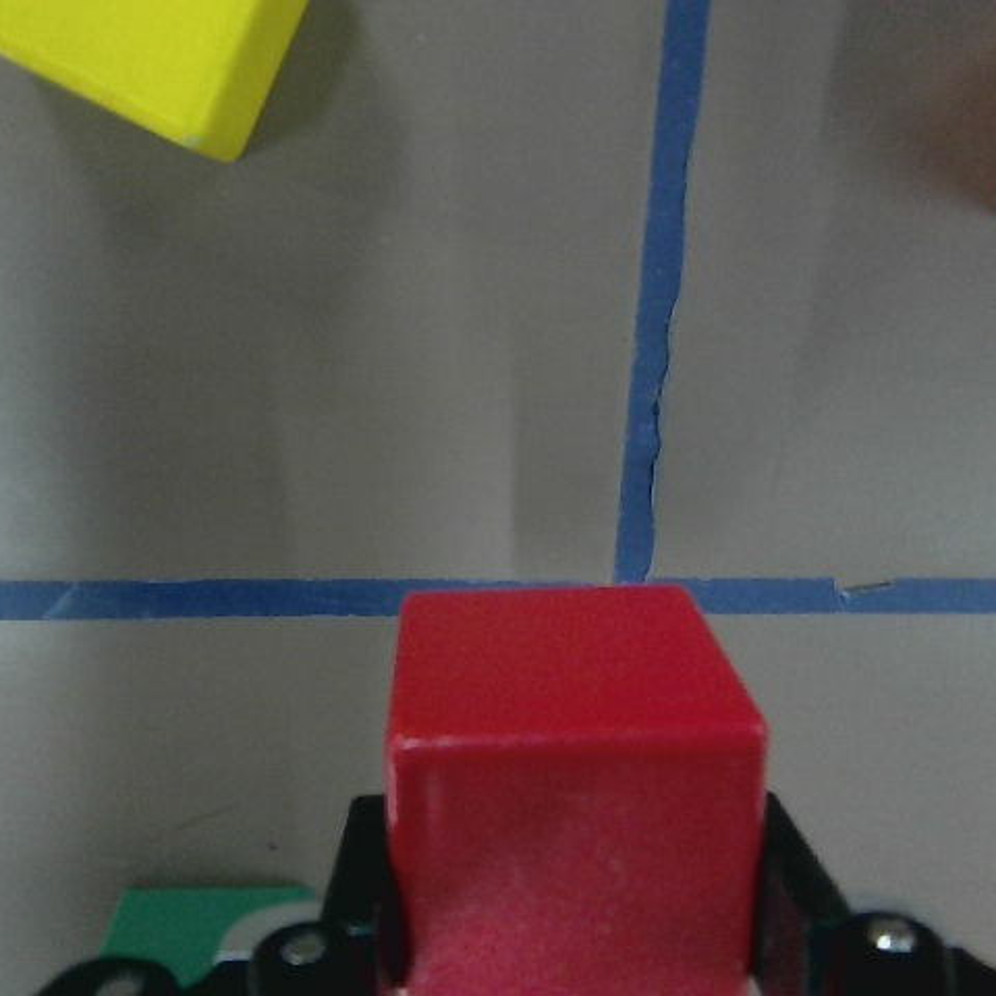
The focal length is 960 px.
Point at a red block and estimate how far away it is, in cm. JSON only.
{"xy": [579, 735], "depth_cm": 12.5}
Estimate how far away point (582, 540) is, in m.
0.241
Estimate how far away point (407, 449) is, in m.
0.230
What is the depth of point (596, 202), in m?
0.220
